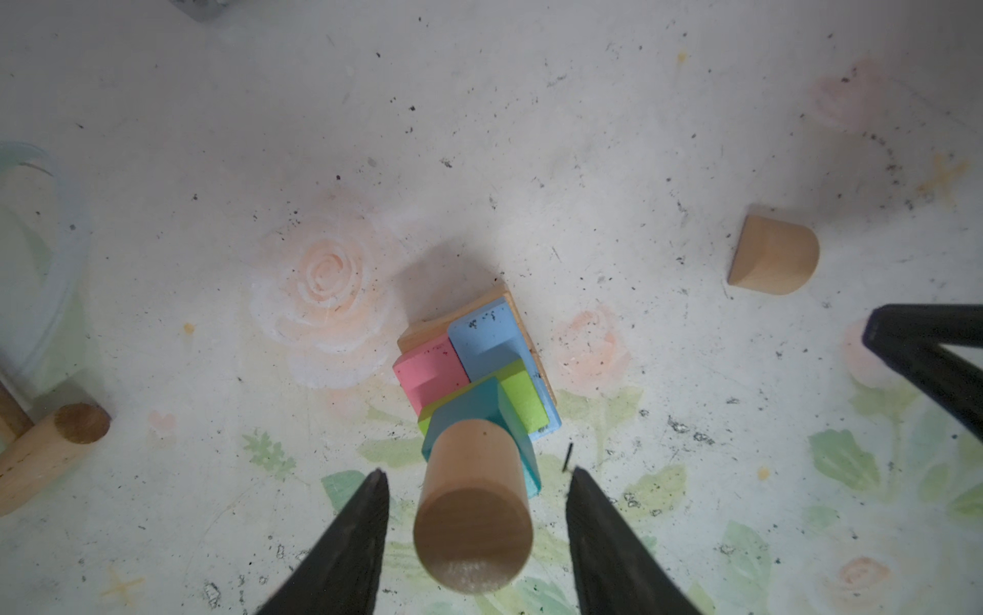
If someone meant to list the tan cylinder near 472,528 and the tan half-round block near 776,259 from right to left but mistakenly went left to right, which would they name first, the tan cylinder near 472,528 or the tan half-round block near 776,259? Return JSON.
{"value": "the tan cylinder"}

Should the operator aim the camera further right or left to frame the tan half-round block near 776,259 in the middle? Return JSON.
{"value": "right"}

